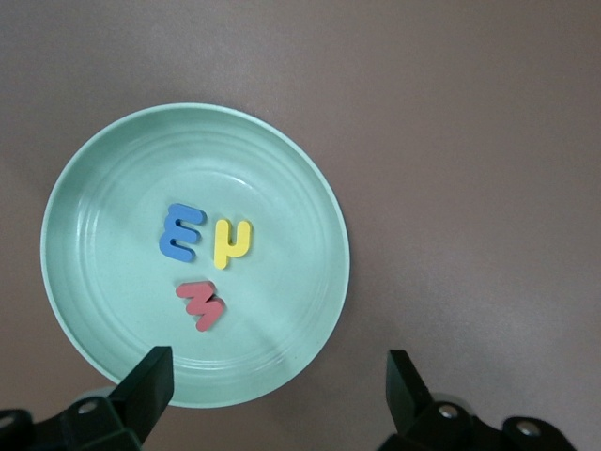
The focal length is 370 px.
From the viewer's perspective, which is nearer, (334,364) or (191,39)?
(191,39)

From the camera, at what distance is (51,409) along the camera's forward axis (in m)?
0.28

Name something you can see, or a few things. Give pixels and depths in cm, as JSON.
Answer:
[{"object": "blue letter", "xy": [181, 231], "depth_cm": 24.7}, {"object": "yellow hooked letter", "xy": [231, 244], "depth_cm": 25.1}]

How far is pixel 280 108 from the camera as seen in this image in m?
0.25

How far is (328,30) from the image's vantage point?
240mm

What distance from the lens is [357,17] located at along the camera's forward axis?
23.9 cm

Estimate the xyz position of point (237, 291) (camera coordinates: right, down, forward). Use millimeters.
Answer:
(-47, 44, 259)

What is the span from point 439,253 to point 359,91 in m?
0.13

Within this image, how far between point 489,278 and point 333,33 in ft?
0.67

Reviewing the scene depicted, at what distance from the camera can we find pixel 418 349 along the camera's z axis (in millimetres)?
269

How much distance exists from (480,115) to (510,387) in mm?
203

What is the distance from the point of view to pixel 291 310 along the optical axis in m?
0.26

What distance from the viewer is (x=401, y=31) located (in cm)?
24.0

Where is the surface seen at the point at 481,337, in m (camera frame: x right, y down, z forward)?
(0.132, 0.080, 0.268)

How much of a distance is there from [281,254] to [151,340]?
0.375 feet

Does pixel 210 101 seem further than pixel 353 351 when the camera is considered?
No

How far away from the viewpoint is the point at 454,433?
96mm
